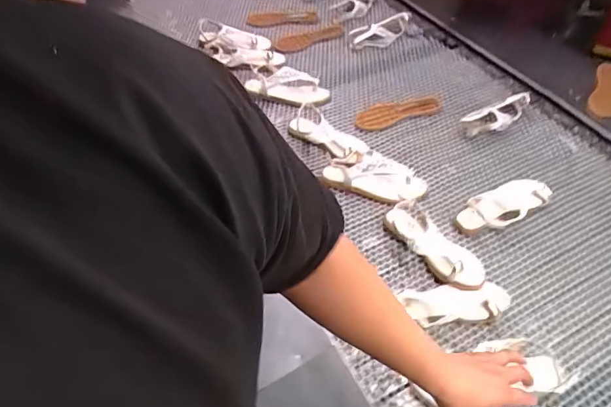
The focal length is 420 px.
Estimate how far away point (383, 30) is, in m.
1.340
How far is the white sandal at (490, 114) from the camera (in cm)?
105.9
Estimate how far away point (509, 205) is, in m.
0.870
